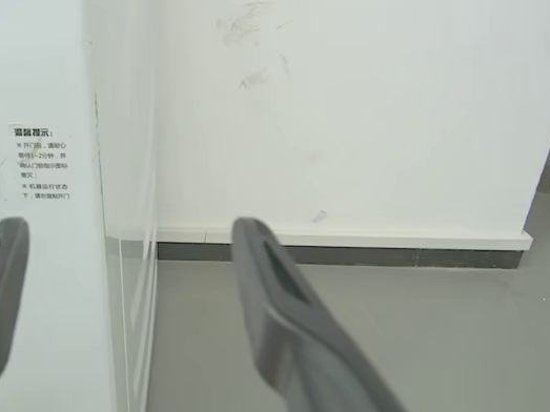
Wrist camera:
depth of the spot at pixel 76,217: 0.306 m
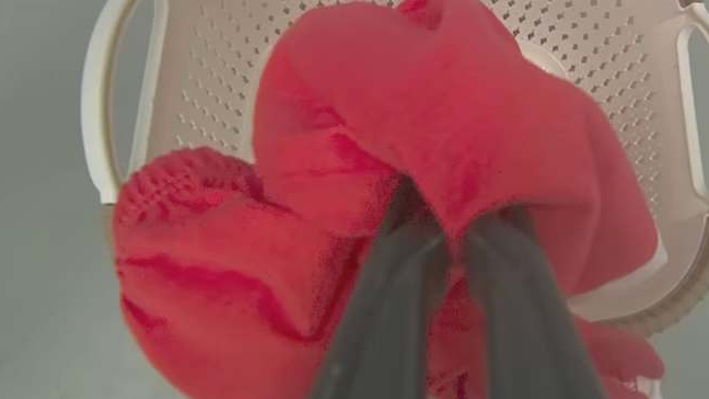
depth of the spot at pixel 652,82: 0.304 m
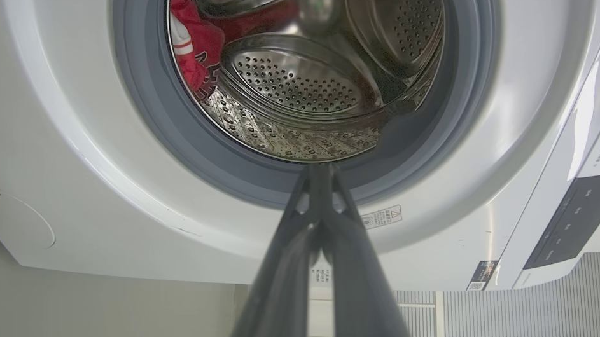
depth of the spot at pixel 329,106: 0.739 m
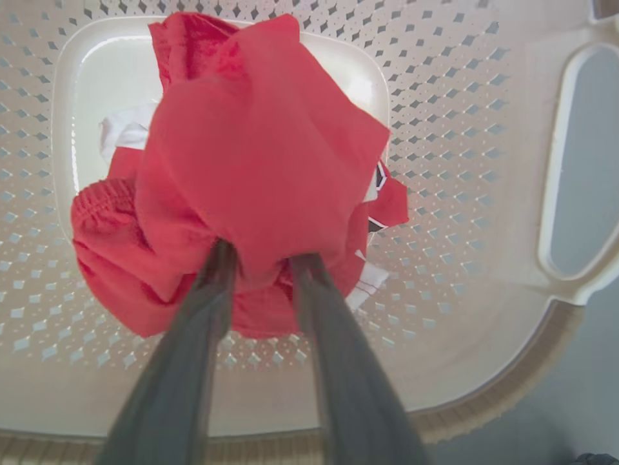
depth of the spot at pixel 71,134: 0.206 m
